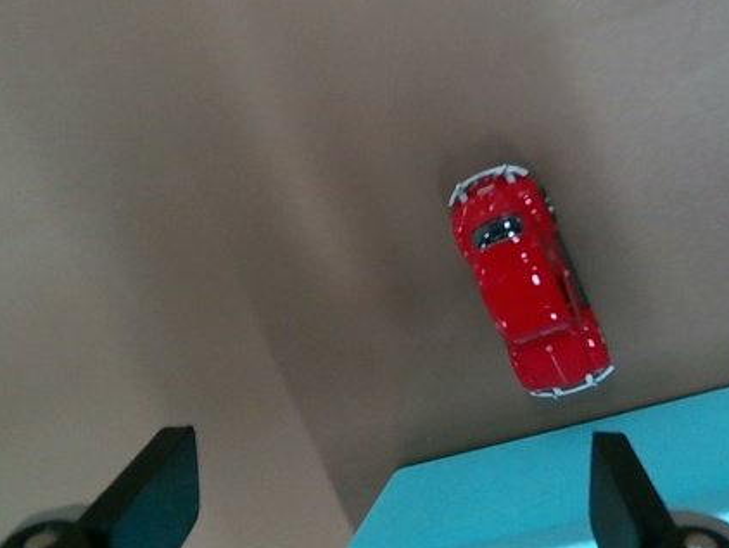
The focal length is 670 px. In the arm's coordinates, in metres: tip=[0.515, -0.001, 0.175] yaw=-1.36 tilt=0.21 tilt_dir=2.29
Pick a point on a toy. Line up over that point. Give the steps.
Toy: at (503, 215)
Going straight down, the gripper lands at: (477, 268)
Offset right in the picture ≈ 0.011 m
Offset up in the picture ≈ 0.024 m
Picture right, in the arm's axes = (cos(yaw), sin(yaw)) = (cos(-1.36), sin(-1.36)) = (0.209, -0.978)
Picture up, in the arm's axes = (-sin(yaw), cos(yaw)) = (0.978, 0.209)
Move = offset right × picture right + offset up × picture up = 0.011 × (0.209, -0.978) + 0.024 × (0.978, 0.209) = (0.026, -0.006) m
Target = tip + move = (0.515, -0.001) + (0.026, -0.006) = (0.541, -0.007) m
Distance to move = √(0.026² + (-0.006)²) = 0.027 m
Already lined up (within 0.02 m)? 0.027 ≥ 0.02, so no
